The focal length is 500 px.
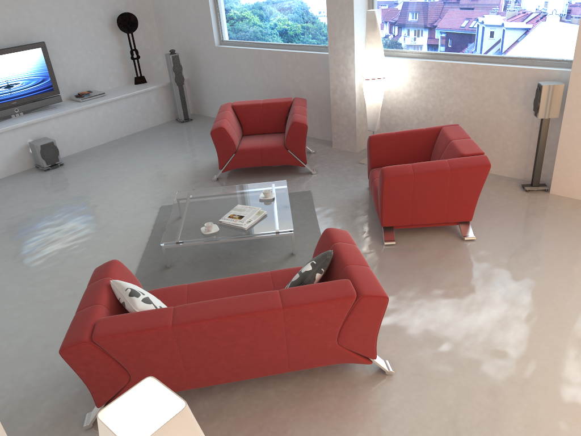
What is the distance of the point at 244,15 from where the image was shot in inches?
293

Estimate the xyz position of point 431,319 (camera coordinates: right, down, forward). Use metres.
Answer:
(1.02, 0.73, 3.63)

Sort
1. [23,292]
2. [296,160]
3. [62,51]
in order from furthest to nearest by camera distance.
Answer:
[62,51] → [296,160] → [23,292]

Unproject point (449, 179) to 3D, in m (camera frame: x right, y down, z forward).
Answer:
(1.37, -0.33, 4.32)

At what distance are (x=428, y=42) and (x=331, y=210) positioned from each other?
2.30 meters

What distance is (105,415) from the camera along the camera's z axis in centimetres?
84

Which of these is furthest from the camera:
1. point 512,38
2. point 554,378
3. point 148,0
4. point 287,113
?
point 148,0

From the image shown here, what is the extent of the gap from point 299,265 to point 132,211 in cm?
230

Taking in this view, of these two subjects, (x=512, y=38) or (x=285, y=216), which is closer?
(x=285, y=216)

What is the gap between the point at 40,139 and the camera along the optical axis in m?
7.07

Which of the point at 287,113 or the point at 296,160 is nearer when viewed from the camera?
the point at 296,160

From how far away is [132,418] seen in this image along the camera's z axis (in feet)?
2.94

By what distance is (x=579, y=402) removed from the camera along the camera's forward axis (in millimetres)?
2893

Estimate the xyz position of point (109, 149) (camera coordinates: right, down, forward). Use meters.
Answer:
(-2.75, -1.05, 7.65)

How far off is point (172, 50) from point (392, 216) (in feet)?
17.3

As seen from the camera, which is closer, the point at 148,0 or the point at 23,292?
the point at 23,292

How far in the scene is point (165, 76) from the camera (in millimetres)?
8881

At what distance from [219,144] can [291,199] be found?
1.16 meters

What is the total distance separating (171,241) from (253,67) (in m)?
4.09

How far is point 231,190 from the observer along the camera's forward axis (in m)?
5.21

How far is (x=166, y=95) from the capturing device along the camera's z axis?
28.0ft

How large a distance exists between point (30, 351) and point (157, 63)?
6.46m

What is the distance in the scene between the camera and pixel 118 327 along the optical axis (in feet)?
8.77
